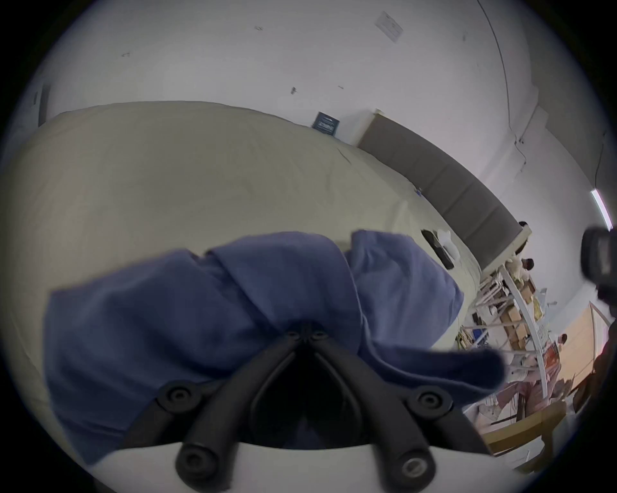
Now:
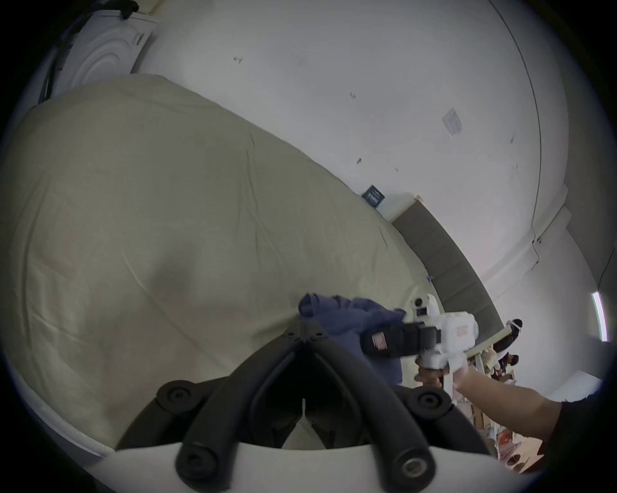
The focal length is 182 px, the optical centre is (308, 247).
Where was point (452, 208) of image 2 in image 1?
[421, 117]
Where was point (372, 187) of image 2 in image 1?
[320, 114]
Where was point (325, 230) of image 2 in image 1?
[229, 157]
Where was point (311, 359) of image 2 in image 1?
on the gripper
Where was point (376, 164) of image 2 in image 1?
[315, 88]
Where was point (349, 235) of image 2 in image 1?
[280, 156]
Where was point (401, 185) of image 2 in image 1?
[353, 103]
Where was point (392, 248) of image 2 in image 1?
[360, 165]
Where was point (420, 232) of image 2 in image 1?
[392, 146]
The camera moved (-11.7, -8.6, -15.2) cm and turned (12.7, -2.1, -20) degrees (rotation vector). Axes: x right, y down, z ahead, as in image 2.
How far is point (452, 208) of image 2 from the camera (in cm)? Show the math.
Same point in image 1: (421, 117)
Lens distortion: too large to triangulate
Estimated depth ≈ 149.7 cm
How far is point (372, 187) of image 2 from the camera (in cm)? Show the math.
Same point in image 1: (320, 114)
Lens distortion: too large to triangulate
Estimated depth ≈ 125.8 cm
